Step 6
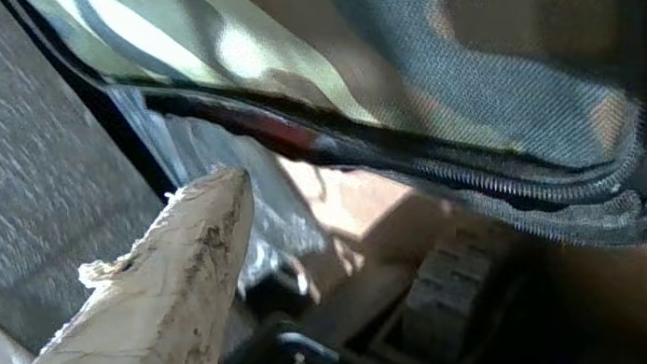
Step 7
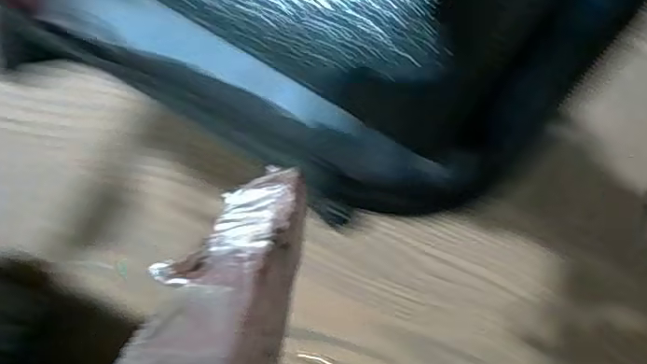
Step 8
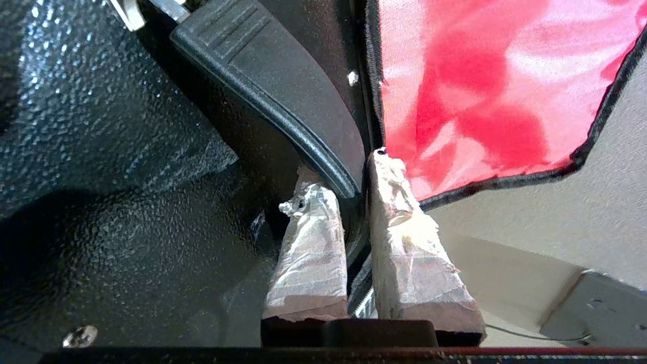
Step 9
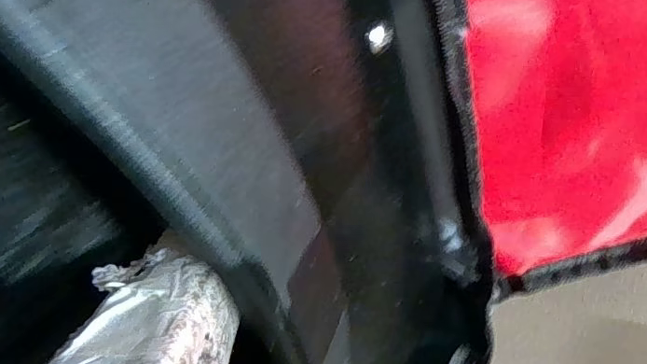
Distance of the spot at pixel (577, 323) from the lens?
~43.5 centimetres
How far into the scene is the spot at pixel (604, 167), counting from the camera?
~23.0 centimetres
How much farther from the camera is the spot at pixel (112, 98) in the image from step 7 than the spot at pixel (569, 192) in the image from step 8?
10.9 centimetres
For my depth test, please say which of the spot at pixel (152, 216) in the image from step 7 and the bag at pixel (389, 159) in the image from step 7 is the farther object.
the spot at pixel (152, 216) in the image from step 7
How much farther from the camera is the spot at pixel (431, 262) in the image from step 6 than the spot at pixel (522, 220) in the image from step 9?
19.6 centimetres
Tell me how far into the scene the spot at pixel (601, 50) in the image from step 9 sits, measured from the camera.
~19.9 centimetres
